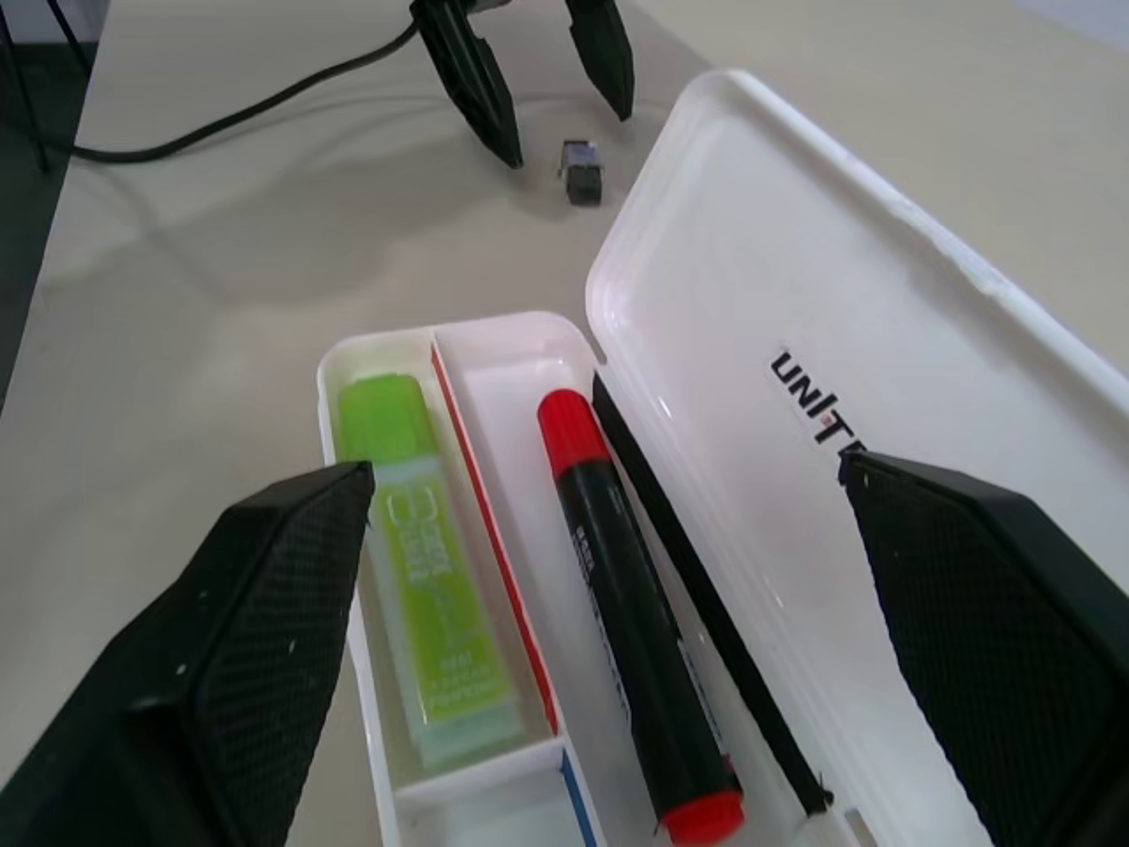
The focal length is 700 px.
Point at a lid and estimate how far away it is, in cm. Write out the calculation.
Position in the image: (385, 419)
Edges: (341, 429), (427, 412)
Apparent size = √((427 - 341)² + (429 - 412)²) = 88 px
Physical size ≈ 2.6 cm
Distance = focal length · physical size / apparent size = 700 · 2.6 / 88 = 20.7 cm
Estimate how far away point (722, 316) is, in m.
0.18
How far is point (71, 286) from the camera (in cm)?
27.5
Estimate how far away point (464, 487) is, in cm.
20.6
